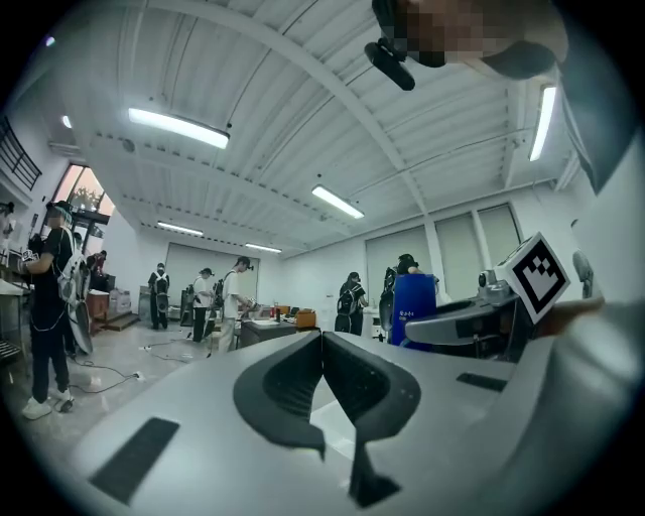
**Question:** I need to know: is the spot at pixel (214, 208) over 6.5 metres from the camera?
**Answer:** no

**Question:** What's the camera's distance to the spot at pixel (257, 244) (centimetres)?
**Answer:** That's 472.0 centimetres.

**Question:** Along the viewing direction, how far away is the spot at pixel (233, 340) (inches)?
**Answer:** It's about 74.9 inches away.

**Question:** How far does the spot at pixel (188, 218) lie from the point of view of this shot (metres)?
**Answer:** About 3.164 metres.

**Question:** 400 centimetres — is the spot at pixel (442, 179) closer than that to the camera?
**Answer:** yes

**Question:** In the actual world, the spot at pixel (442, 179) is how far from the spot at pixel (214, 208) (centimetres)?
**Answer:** Close to 483.6 centimetres.

